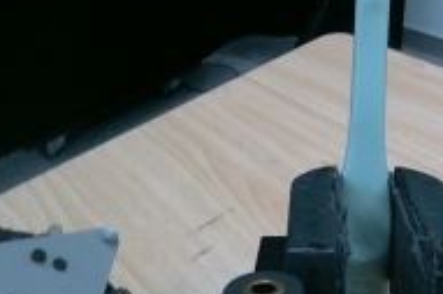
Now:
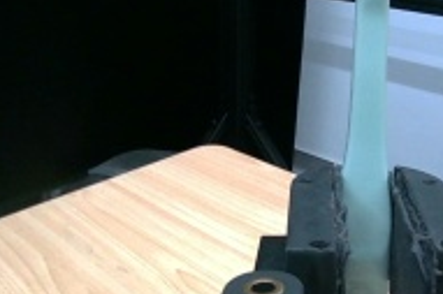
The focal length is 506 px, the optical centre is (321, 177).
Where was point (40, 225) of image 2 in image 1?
[193, 122]
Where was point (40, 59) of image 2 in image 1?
out of view
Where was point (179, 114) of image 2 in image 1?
out of view
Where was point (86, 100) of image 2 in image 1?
out of view
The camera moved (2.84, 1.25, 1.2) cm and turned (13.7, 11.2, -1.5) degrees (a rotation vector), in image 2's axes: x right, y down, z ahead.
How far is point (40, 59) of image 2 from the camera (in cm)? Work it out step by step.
Match in image 1: out of view, so can't triangulate
Depth by eye ≈ 115.8 cm
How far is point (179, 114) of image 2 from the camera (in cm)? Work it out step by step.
Match in image 1: out of view, so can't triangulate
Depth by eye ≈ 153.9 cm
